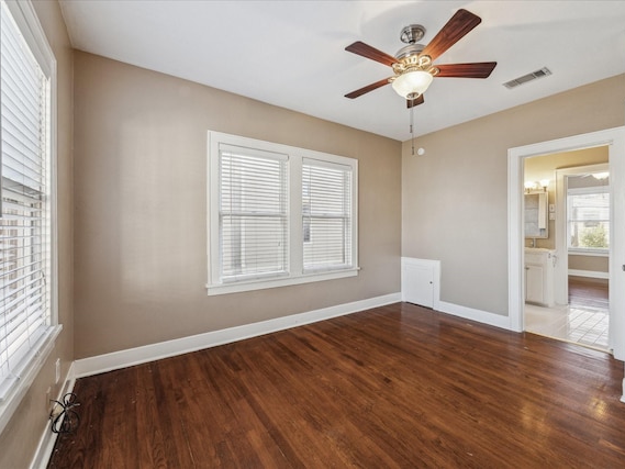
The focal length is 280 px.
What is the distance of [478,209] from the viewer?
12.3 feet

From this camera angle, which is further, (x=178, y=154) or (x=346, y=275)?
(x=346, y=275)

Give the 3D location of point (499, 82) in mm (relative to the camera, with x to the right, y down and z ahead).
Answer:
(1921, -1557, 2809)

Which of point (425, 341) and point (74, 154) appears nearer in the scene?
point (74, 154)

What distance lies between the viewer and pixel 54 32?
6.19ft

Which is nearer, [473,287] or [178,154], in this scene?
[178,154]

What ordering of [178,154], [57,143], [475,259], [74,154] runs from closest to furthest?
1. [57,143]
2. [74,154]
3. [178,154]
4. [475,259]

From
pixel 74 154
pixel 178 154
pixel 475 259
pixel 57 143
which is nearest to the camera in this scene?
pixel 57 143

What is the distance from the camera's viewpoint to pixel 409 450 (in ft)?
5.35

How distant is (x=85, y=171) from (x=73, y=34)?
3.46 feet

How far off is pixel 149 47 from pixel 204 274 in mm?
2099

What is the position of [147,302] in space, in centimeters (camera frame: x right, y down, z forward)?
(-157, 65, 274)

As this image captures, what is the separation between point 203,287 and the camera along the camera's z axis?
3.01 metres

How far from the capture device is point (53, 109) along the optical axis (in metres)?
1.82

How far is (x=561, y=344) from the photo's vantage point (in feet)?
9.77

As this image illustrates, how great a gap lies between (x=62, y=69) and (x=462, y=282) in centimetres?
475

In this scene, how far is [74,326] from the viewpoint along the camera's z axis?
244 centimetres

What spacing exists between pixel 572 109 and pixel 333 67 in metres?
2.60

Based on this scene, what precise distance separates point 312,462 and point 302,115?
355 centimetres

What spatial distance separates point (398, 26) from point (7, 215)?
2.57 meters

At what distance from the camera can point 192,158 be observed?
2.94 m

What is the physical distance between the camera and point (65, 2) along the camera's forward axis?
197cm

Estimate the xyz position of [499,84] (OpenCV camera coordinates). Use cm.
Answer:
(194, -156, 283)
